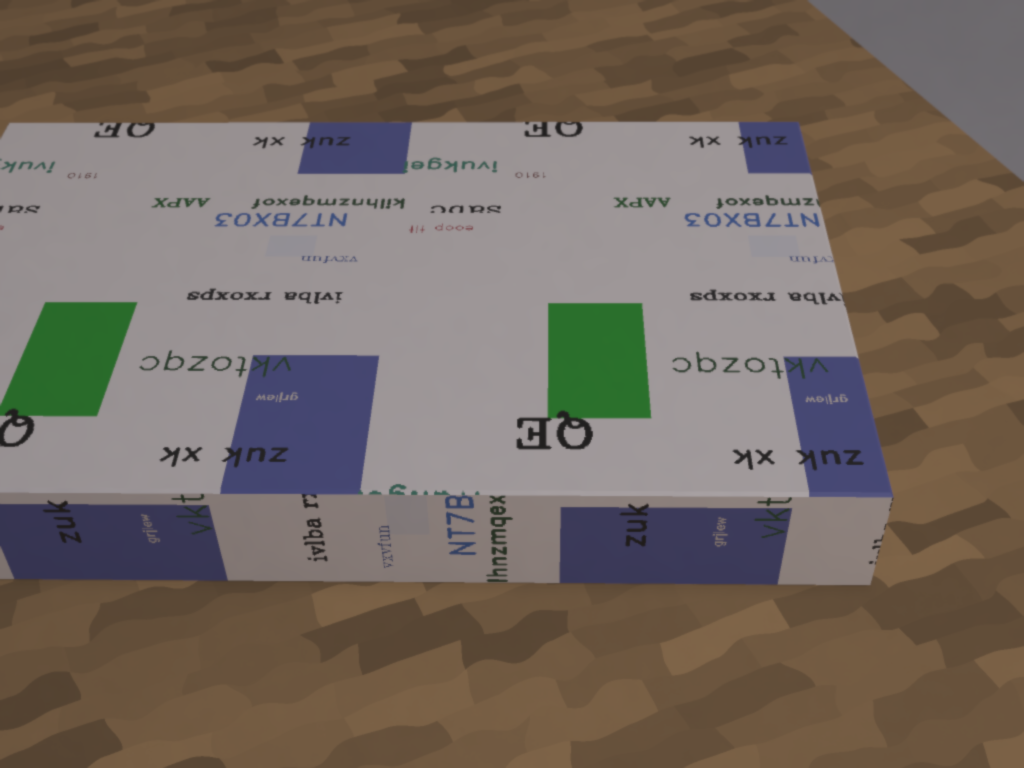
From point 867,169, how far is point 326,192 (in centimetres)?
18.6

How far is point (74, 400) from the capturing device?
32.6cm

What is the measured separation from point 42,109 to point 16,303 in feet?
0.528

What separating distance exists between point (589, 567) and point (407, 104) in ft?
0.752

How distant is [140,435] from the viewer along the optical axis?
317 millimetres

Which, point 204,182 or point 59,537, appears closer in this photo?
point 59,537

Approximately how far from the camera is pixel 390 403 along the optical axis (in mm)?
323

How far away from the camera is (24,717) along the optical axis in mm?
298

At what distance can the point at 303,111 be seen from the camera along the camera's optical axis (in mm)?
484

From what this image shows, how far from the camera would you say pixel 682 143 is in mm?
405

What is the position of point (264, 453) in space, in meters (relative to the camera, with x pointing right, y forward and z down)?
(-0.058, 0.312, 0.016)

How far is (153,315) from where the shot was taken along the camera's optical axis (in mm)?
349

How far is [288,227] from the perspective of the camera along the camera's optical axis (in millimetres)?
376

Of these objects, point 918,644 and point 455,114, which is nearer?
point 918,644

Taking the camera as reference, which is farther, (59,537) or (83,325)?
(83,325)

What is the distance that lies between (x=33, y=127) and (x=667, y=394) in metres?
0.225

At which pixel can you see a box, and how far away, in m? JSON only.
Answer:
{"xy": [428, 356], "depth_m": 0.336}

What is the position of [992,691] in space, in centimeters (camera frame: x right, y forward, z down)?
(10.8, 30.0, 6.9)
